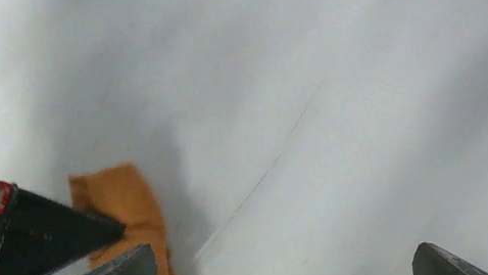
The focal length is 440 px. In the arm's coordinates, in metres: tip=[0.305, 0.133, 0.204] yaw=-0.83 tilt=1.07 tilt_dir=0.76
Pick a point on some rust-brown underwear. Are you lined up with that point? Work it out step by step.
Rust-brown underwear: pixel (131, 211)
Going straight down, the gripper lands at: (295, 271)
Gap right in the picture ≈ -0.124 m
Gap up in the picture ≈ 0.045 m
Picture right, in the arm's axes = (cos(yaw), sin(yaw)) = (cos(-0.83), sin(-0.83)) = (0.675, -0.738)
Picture up, in the arm's axes = (-sin(yaw), cos(yaw)) = (0.738, 0.675)
Move = gap right × picture right + gap up × picture up = -0.124 × (0.675, -0.738) + 0.045 × (0.738, 0.675) = (-0.050, 0.122) m
Target = tip + move = (0.305, 0.133) + (-0.050, 0.122) = (0.255, 0.255) m
Distance to move = √((-0.050)² + 0.122²) = 0.132 m
Lined up (within 0.02 m)? 0.132 ≥ 0.02, so no
